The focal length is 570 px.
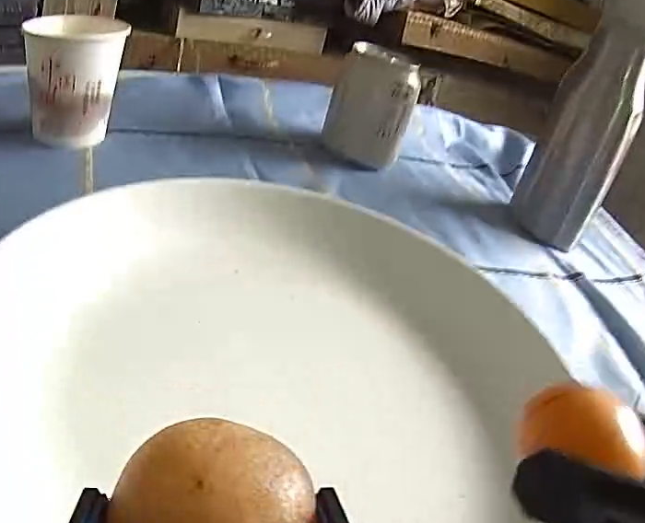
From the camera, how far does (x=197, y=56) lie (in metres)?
1.19

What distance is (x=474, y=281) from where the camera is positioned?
0.936 feet

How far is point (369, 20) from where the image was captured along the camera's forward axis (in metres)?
1.19

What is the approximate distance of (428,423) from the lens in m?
0.23

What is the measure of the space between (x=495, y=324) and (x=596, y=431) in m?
0.15

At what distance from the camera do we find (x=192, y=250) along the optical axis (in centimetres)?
26.8

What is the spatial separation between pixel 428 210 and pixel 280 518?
0.35 metres

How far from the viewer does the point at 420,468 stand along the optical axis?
0.21m

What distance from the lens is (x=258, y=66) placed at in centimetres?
125.4

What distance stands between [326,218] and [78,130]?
183 millimetres

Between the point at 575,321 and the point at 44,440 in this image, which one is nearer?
the point at 44,440

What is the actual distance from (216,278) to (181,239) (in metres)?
0.03

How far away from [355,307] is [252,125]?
0.775 ft

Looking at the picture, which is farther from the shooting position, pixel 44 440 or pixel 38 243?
pixel 38 243

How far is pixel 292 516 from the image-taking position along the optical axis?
0.10 metres

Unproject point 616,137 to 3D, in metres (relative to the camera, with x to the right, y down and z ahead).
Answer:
(0.238, -0.107, 0.405)

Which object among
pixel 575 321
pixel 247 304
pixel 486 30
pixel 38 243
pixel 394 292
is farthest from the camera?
pixel 486 30

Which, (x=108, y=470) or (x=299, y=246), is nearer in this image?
(x=108, y=470)

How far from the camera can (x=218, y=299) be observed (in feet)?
0.84

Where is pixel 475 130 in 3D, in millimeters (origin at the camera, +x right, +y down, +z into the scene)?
(173, -149, 607)

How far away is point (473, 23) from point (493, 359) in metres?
1.25

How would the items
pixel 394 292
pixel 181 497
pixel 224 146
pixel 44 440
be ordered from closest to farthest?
pixel 181 497, pixel 44 440, pixel 394 292, pixel 224 146

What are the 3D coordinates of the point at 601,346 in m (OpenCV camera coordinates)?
(0.190, 0.048, 0.348)
